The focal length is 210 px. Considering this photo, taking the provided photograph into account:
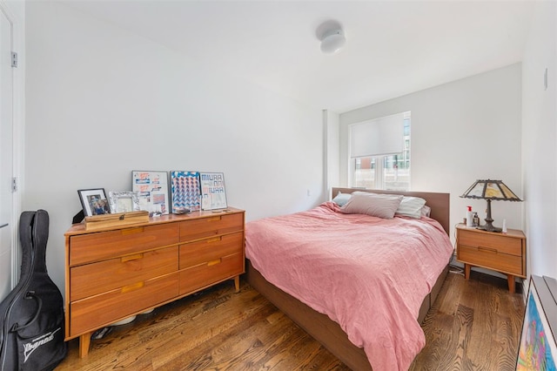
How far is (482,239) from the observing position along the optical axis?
7.19ft

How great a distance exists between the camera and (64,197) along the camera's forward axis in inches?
62.2

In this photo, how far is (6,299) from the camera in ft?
3.80

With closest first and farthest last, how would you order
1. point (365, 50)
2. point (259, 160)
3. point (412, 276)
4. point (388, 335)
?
point (388, 335) → point (412, 276) → point (365, 50) → point (259, 160)

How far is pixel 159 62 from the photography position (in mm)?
2018

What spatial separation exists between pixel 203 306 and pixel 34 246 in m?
1.24

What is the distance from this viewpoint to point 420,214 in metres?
2.51

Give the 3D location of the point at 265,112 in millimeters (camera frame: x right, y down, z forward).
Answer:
(-179, -1033, 2916)

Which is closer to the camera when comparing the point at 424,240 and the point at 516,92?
the point at 424,240

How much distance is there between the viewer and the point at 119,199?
1677 mm

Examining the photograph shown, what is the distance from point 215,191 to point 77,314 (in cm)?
139

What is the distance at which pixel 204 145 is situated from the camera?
232 cm

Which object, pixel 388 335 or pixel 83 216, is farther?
pixel 83 216

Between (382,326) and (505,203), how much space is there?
253 centimetres

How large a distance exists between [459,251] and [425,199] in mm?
696

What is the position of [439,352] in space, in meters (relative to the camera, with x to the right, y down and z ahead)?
(1.06, 1.09, 1.34)

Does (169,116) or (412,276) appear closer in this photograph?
(412,276)

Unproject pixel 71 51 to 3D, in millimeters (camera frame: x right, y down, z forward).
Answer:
(-1618, -1046, 1605)

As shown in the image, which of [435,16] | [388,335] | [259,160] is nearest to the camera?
[388,335]

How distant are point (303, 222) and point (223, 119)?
1549mm

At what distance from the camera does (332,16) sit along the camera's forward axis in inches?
65.1

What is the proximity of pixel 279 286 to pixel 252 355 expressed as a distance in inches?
18.3

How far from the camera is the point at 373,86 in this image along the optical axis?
2.85 metres
